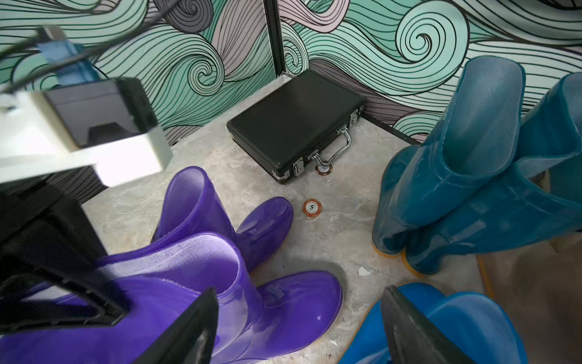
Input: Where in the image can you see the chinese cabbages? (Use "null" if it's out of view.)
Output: null
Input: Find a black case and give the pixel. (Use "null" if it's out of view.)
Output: [292, 127]
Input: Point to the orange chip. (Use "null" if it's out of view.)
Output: [311, 208]
